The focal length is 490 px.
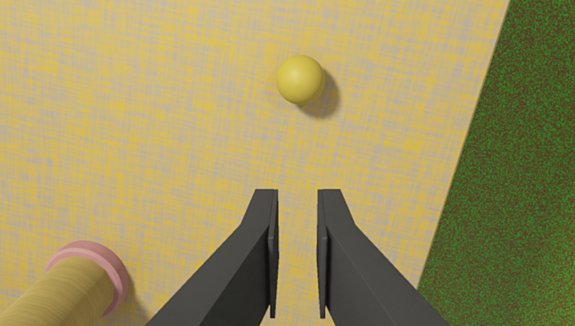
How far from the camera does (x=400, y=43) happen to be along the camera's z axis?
42.8cm

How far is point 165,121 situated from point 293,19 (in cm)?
15.8

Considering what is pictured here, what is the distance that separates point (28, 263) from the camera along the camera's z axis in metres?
0.561

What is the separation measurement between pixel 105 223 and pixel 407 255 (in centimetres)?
31.9

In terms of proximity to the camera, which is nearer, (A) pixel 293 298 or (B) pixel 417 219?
(B) pixel 417 219

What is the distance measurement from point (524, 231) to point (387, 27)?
111.1 cm

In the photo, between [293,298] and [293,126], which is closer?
[293,126]

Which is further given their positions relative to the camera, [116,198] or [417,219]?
[116,198]

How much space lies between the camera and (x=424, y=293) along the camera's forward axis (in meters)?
1.440

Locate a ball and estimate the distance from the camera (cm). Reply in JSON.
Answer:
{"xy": [300, 79], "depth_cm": 40.7}

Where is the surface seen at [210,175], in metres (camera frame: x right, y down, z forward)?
(-0.077, 0.013, 0.494)

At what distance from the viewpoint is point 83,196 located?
0.522 m

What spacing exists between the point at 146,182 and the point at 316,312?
227 mm

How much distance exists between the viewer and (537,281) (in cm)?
137.9

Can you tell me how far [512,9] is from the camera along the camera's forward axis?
3.810ft

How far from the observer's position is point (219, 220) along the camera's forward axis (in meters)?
0.509

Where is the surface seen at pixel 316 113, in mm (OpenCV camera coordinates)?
(27, -46, 458)

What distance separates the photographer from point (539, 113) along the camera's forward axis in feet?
4.038
